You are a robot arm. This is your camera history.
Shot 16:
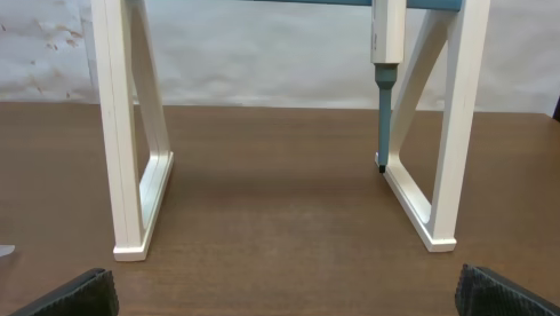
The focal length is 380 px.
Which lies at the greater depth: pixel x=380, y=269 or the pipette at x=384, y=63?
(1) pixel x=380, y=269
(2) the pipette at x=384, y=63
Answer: (1)
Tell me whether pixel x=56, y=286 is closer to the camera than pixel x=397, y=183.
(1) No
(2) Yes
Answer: (2)
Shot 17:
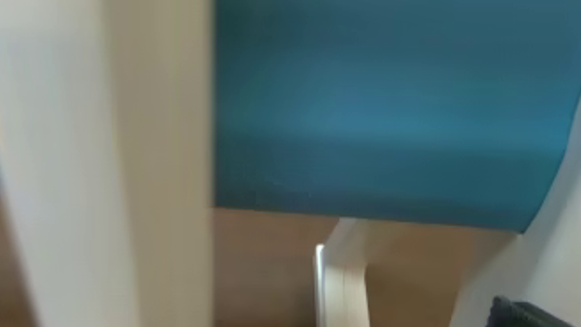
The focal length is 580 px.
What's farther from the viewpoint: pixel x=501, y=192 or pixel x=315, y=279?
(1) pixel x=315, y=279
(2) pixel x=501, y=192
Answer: (1)
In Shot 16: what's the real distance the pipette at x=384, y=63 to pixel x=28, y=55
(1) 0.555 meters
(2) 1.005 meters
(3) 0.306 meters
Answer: (1)
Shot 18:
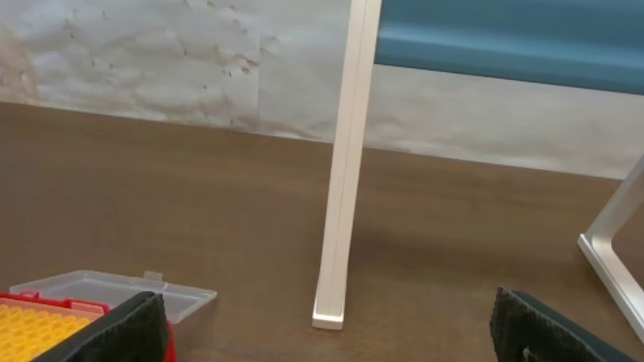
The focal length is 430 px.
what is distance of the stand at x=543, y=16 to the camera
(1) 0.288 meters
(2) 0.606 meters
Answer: (1)
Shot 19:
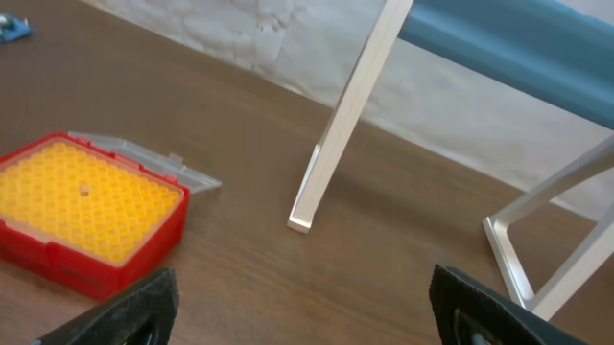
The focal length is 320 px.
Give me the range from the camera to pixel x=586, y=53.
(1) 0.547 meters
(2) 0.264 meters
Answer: (2)
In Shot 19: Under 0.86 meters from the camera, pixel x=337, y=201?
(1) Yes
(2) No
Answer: (1)
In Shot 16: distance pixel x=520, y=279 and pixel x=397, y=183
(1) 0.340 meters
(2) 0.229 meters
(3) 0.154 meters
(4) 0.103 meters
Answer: (3)
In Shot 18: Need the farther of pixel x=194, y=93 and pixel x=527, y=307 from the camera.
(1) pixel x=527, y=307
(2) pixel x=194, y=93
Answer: (2)
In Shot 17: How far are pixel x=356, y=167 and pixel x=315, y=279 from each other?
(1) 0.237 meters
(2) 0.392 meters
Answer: (1)
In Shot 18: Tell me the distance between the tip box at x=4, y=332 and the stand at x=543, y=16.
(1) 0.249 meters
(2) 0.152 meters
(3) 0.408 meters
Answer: (3)
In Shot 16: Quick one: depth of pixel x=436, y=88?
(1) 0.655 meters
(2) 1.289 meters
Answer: (1)
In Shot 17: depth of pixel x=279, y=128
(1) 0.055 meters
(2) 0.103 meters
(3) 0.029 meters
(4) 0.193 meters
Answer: (2)
